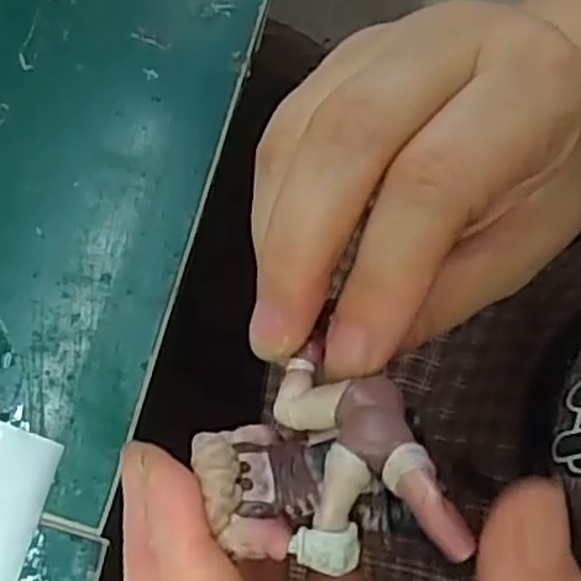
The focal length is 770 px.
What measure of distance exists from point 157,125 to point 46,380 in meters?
0.111

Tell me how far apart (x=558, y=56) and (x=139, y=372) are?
156 mm

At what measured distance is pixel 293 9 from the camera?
1449mm

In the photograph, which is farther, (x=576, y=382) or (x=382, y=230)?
(x=576, y=382)

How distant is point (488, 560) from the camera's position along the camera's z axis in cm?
14.3

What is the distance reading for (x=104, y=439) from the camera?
245 mm

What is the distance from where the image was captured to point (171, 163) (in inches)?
11.48

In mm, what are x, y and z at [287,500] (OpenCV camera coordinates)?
(-1, 43, 161)

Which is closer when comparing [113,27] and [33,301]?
[33,301]

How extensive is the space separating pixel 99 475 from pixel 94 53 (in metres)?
0.173

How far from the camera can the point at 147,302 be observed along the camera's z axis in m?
0.267

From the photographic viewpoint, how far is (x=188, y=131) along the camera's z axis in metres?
0.299

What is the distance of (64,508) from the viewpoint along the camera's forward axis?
0.768 ft

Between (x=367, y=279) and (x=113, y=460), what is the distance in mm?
122

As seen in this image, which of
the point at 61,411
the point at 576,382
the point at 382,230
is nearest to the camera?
the point at 382,230

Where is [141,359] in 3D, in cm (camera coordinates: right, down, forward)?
(-5.1, 2.3, 25.8)

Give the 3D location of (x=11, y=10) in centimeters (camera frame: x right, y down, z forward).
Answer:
(-11.9, -11.9, 31.1)

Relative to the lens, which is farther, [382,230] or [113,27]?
[113,27]

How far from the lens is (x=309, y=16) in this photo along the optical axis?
1.470m

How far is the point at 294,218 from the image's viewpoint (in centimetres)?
16.2

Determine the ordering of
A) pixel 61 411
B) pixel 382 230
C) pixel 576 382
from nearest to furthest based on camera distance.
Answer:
pixel 382 230 < pixel 61 411 < pixel 576 382
